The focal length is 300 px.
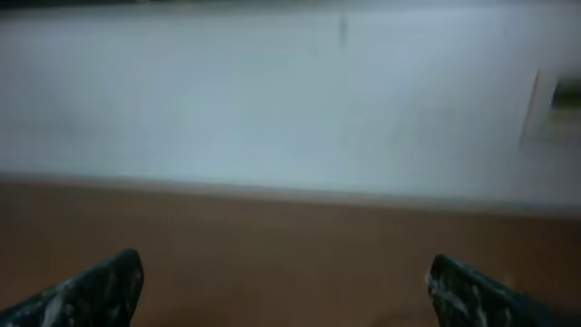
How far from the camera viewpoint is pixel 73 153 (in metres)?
0.733

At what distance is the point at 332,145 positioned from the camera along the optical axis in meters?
0.630

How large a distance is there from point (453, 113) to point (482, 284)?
582mm

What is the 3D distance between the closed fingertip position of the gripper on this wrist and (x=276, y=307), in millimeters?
284

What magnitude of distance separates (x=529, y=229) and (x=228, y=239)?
0.506 metres

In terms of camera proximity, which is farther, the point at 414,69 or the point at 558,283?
the point at 414,69

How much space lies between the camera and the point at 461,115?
1.866ft

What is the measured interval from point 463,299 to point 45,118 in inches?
35.62

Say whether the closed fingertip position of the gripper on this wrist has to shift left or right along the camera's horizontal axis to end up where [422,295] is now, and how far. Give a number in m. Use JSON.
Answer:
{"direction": "right", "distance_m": 0.166}

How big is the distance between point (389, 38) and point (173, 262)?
1.727ft

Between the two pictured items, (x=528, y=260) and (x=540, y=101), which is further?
(x=540, y=101)

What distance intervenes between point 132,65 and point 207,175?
28.8cm

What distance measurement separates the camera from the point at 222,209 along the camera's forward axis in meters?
0.561

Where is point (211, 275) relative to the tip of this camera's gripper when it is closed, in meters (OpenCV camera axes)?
(-0.102, 0.118, 0.300)

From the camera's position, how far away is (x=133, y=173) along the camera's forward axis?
72.6 cm

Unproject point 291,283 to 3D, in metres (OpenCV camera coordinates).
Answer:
(0.005, 0.157, 0.381)

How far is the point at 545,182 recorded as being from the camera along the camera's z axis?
0.589 metres

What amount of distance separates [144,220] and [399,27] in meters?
0.577

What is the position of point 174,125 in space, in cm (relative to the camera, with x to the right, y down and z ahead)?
(-25.7, -8.3, 66.7)

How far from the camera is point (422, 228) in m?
0.498

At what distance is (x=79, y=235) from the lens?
479 millimetres

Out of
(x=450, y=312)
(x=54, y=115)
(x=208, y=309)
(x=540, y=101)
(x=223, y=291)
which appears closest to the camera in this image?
(x=450, y=312)

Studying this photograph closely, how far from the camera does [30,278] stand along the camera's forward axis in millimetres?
388

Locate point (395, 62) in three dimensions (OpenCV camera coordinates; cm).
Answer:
(20.3, -18.9, 55.4)

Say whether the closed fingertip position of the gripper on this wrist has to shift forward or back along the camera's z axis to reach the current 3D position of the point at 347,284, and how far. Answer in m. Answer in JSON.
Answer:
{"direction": "forward", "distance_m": 0.284}

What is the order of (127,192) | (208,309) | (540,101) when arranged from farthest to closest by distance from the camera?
(127,192) → (540,101) → (208,309)
